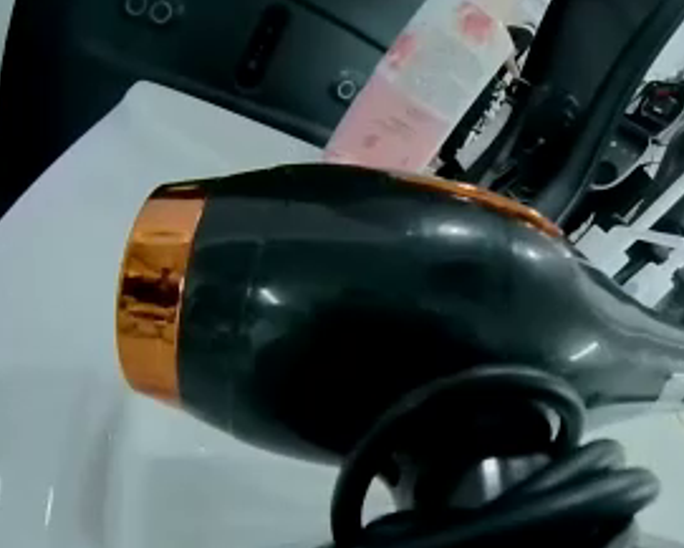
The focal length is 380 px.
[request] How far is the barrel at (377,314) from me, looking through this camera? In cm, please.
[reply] 10 centimetres.
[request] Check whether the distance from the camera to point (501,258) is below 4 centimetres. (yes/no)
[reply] No.
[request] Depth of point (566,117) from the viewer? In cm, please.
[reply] 60 centimetres.
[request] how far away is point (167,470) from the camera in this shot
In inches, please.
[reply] 4 inches.
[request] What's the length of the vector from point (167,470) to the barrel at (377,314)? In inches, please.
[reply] 3 inches.
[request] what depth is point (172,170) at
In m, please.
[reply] 0.25 metres.
